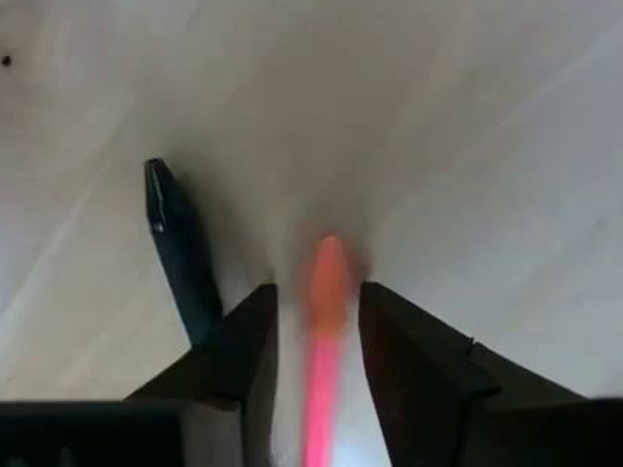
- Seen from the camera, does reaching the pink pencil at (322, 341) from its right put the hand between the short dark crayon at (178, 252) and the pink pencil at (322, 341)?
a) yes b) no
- b
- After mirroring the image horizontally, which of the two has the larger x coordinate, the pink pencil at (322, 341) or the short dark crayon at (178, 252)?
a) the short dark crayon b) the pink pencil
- a
